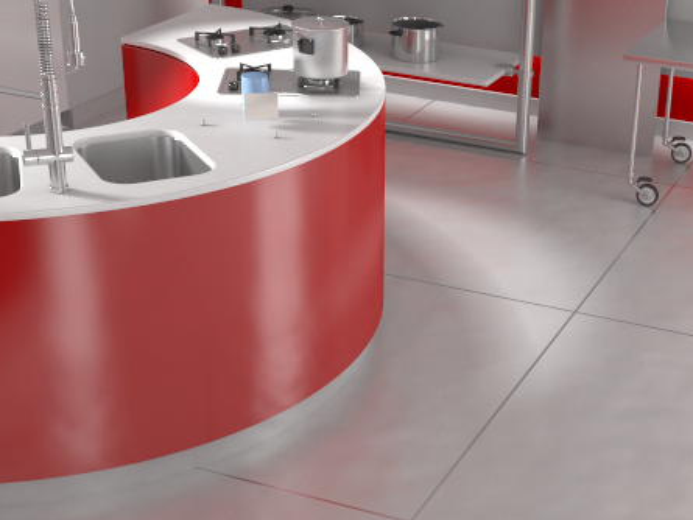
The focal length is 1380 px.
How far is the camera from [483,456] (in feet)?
13.6

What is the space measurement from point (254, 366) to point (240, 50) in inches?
54.8

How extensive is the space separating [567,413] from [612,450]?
0.26m

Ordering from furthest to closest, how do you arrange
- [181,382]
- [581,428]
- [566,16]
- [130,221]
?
[566,16] → [581,428] → [181,382] → [130,221]

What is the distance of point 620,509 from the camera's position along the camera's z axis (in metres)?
3.87

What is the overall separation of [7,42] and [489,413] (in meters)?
3.21

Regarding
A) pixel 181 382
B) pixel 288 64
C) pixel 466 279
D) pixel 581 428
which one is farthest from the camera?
pixel 466 279

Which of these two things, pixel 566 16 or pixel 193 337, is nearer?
pixel 193 337

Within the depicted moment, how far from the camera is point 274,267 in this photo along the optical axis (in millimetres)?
4018

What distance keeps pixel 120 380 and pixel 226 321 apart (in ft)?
1.09

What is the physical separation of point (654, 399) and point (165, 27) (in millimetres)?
2289

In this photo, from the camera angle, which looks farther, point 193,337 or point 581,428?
point 581,428

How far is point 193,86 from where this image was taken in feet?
16.1

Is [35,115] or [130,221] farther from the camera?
[35,115]

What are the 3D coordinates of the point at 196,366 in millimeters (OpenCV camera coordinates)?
(-415, 301, 3947)

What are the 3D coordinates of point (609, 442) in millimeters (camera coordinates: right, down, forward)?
(814, 567, 4209)

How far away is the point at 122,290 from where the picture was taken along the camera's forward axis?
375 centimetres

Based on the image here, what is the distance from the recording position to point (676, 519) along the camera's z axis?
382 centimetres

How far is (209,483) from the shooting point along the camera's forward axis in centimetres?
404

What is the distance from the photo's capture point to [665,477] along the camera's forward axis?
4023 millimetres

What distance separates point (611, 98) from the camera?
6637mm

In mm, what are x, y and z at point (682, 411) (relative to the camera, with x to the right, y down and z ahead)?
(1088, 492, 4379)

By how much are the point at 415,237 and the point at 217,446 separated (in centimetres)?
183
